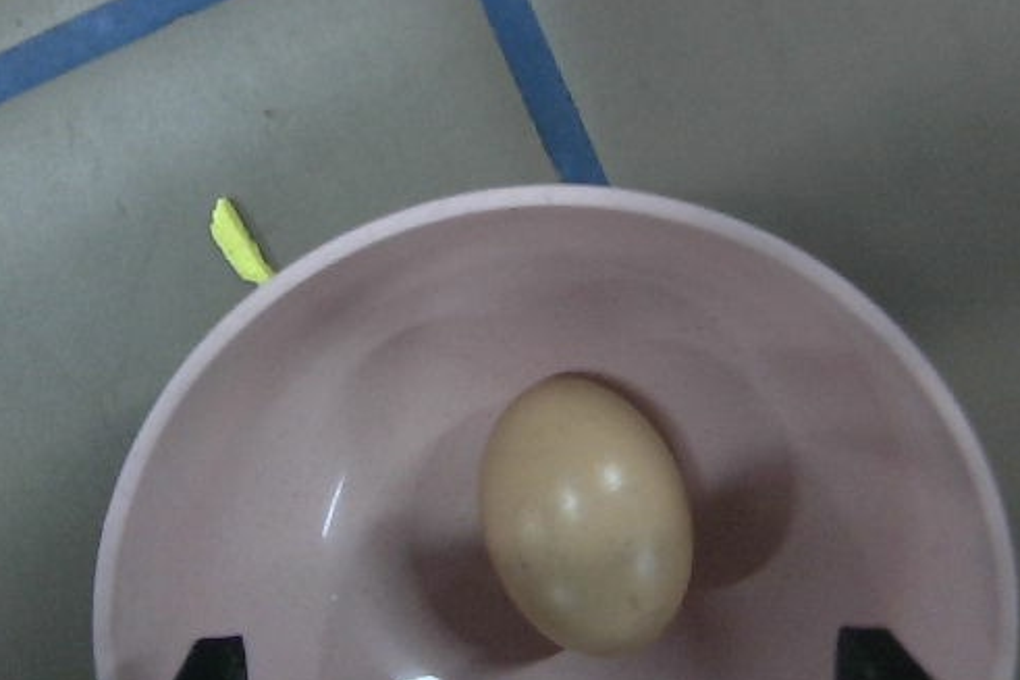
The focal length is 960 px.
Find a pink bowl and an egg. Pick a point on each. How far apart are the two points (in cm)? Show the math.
Pink bowl: pixel (296, 508), depth ≈ 20.6 cm
Egg: pixel (582, 491), depth ≈ 18.7 cm
Offset in the image plane ≈ 6.0 cm
Depth offset = 20.6 − 18.7 = 1.9 cm
Total distance = √(offset in the image plane² + depth offset²) = √(6.0² + 1.9²) = 6.3 cm
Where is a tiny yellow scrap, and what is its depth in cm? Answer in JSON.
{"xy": [231, 236], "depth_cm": 21.2}
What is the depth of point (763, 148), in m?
0.209
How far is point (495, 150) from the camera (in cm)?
20.9
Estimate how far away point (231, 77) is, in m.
0.208
